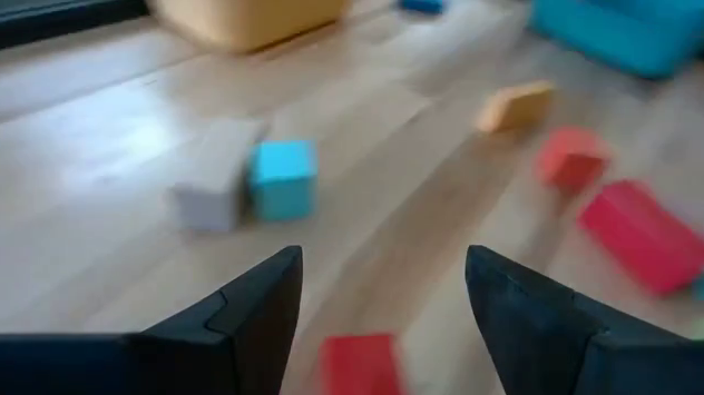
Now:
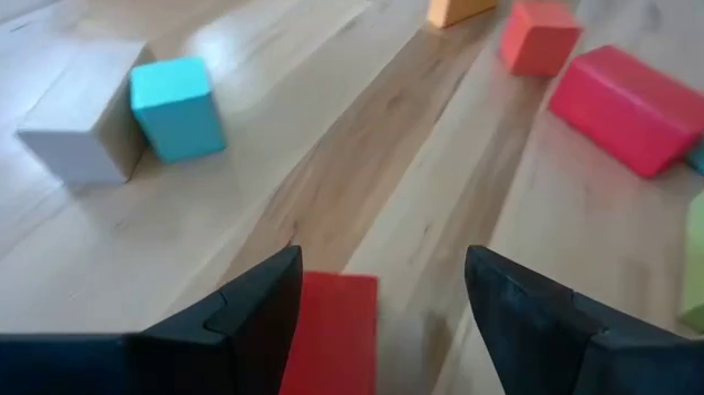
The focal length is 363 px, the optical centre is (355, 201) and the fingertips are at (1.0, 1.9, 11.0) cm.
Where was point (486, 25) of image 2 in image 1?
[528, 135]
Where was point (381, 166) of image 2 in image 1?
[437, 249]
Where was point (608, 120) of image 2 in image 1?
[627, 244]
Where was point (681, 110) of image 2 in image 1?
[684, 247]
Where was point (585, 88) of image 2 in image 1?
[608, 214]
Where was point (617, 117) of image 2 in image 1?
[634, 243]
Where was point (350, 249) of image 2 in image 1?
[409, 321]
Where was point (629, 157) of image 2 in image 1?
[643, 277]
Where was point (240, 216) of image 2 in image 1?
[323, 272]
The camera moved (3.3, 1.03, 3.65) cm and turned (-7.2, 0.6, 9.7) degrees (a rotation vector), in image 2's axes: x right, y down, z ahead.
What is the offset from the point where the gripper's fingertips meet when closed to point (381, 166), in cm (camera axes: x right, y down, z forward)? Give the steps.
In image 1: (437, 249)
Lens distortion: small
Corrected for the turn = (437, 249) rotated by (7.2, -0.6, -9.7) degrees = (436, 189)
Shift in x = 436 − 381 = 55 px
Pixels from centre = 436 − 355 = 81 px
Depth = (focal length × move right − pixels from centre × move ahead) ÷ shift = (363 × 3.3 − 81 × 3.65) ÷ 55 = (1197.9 − 295.65) ÷ 55 = 902.25 ÷ 55 = 16.4 cm
Right of the camera = (x − centre x) × depth ÷ focal length = (381 − 355) × 16.4 ÷ 363 = 1.2 cm
Down from the camera = (y − centre y) × depth ÷ focal length = (166 − 201) × 16.4 ÷ 363 = -1.6 cm
From the fingertips = (right, down, depth) − fingertips = (1.2, -1.6, 16.4) − (1.0, 1.9, 11.0) = (0.2, -3.5, 5.4) cm
Between the fingers? no
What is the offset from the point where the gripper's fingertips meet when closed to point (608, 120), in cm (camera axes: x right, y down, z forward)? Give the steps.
In image 1: (627, 244)
Lens distortion: small
Corrected for the turn = (627, 244) rotated by (7.2, -0.6, -9.7) degrees = (621, 153)
Shift in y = 153 − 120 = 33 px
Pixels from centre = 153 − 201 = -48 px
Depth = (focal length × move down − pixels from centre × move ahead) ÷ shift = (363 × 1.03 − (-48) × 3.65) ÷ 33 = (373.89 − (-175.2)) ÷ 33 = 549.09 ÷ 33 = 16.6 cm
Right of the camera ≈ 11.8 cm
Down from the camera ≈ -3.7 cm
From the fingertips = (right, down, depth) − fingertips = (11.8, -3.7, 16.6) − (1.0, 1.9, 11.0) = (10.8, -5.6, 5.6) cm
Between the fingers? no
